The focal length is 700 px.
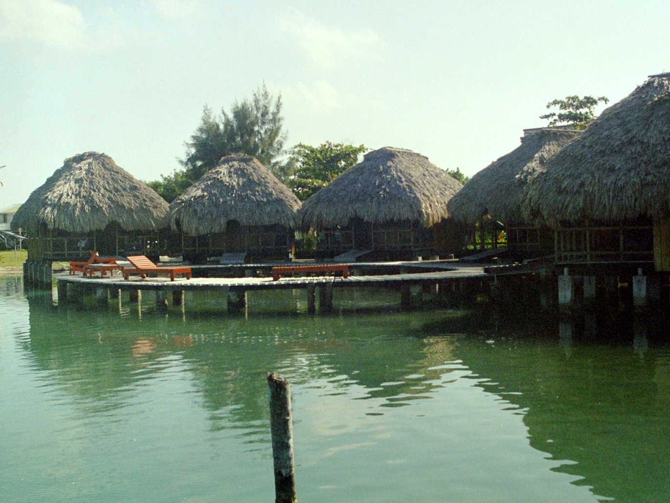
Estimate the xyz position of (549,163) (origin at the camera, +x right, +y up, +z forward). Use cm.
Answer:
(459, 189, 1502)

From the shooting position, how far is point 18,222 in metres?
25.6

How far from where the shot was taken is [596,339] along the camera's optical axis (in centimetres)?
1158

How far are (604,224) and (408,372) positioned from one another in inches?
304

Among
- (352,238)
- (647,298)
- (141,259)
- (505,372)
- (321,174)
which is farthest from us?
(321,174)

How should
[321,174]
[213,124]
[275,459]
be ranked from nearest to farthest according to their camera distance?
[275,459] < [321,174] < [213,124]

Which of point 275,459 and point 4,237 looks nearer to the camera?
point 275,459

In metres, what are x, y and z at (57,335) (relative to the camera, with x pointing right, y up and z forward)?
(-5.41, -1.64, 13.80)

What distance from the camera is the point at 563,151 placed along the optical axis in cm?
1490

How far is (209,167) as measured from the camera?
41.1 meters

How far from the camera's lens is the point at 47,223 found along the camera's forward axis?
2414cm

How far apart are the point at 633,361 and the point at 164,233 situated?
21.3 metres

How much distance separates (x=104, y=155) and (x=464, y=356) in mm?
21272

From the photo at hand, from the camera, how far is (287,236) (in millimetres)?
25948

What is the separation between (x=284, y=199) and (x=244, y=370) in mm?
15938

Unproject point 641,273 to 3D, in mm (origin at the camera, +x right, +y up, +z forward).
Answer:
(5968, -426, 13639)

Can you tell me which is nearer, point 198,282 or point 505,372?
point 505,372

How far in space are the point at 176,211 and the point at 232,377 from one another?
52.9ft

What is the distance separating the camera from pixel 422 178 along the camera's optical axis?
24.6m

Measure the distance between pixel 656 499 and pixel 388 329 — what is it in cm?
792

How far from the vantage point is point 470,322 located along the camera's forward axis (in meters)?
14.0

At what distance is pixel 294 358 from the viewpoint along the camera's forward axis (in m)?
10.7

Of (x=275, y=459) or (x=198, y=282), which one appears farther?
(x=198, y=282)
